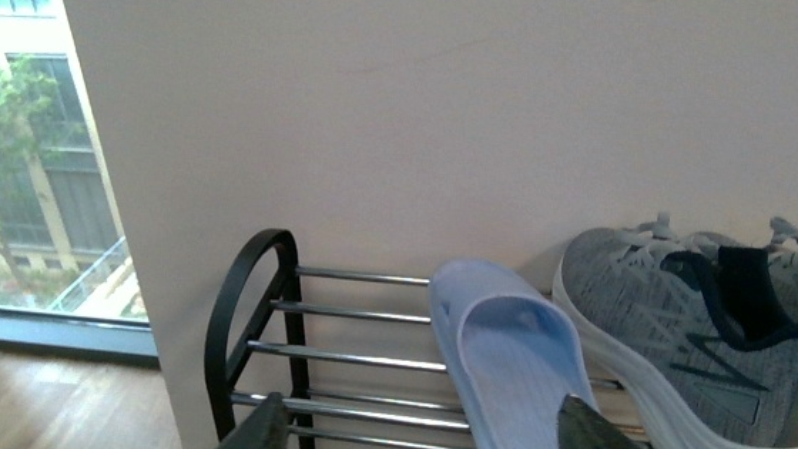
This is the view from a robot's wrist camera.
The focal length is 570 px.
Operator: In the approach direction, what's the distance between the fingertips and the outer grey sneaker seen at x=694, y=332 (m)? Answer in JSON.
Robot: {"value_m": 0.201}
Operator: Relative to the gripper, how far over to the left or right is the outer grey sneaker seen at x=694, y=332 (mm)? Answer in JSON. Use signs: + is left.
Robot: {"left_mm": -181}
